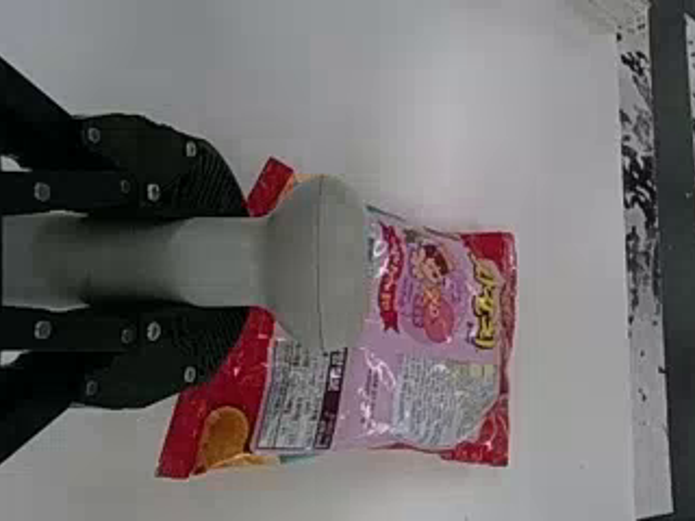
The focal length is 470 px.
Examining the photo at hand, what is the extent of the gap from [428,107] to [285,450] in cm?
28.6

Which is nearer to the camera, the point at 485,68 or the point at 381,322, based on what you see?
the point at 381,322

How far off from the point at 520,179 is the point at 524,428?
22.3 cm

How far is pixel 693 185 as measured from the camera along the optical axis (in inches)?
77.61

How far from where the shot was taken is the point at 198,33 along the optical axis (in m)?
0.312

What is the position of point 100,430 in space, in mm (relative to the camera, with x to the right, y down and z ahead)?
(-127, 89, 259)

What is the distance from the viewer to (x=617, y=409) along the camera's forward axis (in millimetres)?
443

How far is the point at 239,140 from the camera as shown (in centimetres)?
31.5

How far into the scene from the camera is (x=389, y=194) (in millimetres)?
360

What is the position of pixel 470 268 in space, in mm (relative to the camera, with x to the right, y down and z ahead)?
(86, 5, 321)

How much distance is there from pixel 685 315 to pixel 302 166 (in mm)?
2068

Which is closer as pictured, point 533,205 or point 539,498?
point 539,498

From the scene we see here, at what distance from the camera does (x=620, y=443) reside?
1.436ft

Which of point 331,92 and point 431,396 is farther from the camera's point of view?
point 331,92

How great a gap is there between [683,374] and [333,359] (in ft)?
6.713

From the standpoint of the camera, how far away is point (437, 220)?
0.378 m

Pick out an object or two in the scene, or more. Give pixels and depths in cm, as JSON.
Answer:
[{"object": "pink-and-red plastic bag", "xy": [428, 326], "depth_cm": 28.8}]

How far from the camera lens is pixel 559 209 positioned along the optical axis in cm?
44.5
